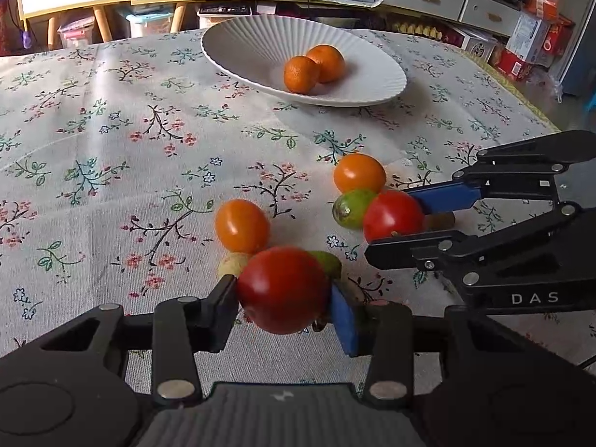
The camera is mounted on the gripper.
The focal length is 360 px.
Prompt: For my lab report, what is the width of the red tomato at (283, 289)? No need to be exact.
Response: 0.04 m

Prompt: Let me check the distance from the bowl at (245, 50) to the loose fruit at (241, 224). No need to be exact.
Response: 0.24 m

Prompt: Is the bowl at (245, 50) nearer to the camera than the red tomato at (283, 289), or the other way round?
Response: the red tomato

